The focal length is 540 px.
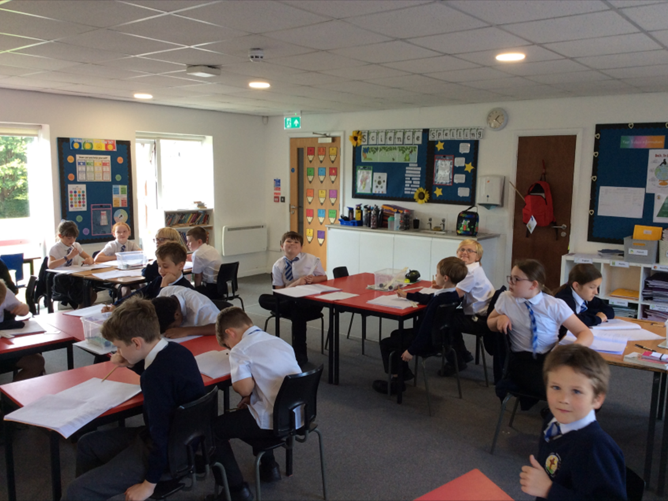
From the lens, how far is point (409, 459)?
321cm

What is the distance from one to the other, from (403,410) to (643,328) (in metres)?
1.70

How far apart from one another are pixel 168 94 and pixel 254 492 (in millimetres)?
5159

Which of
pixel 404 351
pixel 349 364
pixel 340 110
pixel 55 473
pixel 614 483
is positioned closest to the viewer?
pixel 614 483

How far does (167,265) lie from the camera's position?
142 inches

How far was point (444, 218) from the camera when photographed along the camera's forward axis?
7331 millimetres

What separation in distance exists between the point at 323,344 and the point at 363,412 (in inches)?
56.1

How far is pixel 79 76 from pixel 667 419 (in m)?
5.58

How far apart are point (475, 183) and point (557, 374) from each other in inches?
222

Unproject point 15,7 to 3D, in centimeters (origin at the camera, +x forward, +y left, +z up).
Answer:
(299, 177, 135)

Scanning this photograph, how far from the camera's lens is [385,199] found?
7906 millimetres

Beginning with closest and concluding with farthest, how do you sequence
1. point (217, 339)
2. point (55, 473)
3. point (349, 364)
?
point (55, 473)
point (217, 339)
point (349, 364)

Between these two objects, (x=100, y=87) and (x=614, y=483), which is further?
(x=100, y=87)

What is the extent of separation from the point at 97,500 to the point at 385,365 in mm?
2511

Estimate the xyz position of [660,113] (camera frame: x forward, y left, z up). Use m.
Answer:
(5.66, -3.44, 1.44)

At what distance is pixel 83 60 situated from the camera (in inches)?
178

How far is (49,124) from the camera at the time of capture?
21.6 ft

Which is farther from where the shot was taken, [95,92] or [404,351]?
[95,92]

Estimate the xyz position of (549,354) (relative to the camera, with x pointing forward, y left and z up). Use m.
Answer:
(1.73, -0.69, -0.34)

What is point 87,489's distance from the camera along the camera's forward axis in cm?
209

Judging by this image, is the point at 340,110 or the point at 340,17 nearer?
the point at 340,17

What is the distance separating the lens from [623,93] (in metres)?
5.76

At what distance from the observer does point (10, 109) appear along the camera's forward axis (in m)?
6.24
